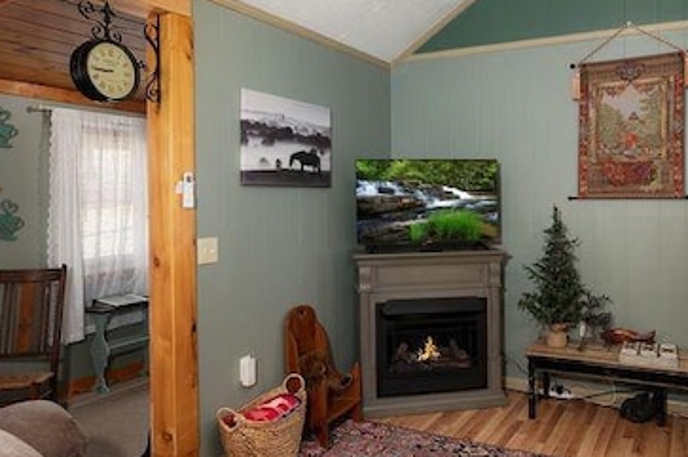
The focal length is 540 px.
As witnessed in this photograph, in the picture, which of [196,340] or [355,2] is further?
[355,2]

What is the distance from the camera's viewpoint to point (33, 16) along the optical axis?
298 centimetres

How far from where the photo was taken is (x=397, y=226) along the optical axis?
3609 mm

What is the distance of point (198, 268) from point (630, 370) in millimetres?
2468

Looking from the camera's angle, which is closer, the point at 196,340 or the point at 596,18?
the point at 196,340

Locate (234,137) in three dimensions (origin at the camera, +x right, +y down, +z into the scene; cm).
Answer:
(-56, -49, 299)

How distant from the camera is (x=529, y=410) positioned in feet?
11.1

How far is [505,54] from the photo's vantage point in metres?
3.80

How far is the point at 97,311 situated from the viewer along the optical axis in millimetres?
4405

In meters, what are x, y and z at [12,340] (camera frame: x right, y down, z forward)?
(-2.23, 0.76, 4.17)

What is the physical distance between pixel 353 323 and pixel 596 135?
7.17 ft

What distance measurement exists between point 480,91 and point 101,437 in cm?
344

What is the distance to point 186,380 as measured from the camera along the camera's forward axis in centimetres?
275

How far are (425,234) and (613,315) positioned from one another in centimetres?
139

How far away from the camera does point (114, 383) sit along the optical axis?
15.6ft

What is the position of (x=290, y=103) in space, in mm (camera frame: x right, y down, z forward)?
(-301, -763, 3334)

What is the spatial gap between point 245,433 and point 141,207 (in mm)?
2654

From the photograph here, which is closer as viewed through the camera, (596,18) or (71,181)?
(596,18)

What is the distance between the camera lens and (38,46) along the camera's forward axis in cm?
347

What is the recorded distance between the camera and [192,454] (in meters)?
2.80

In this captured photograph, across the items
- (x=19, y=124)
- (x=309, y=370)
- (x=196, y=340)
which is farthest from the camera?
(x=19, y=124)

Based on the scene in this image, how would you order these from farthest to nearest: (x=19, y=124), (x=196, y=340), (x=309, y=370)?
(x=19, y=124), (x=309, y=370), (x=196, y=340)

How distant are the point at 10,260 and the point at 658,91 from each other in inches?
184
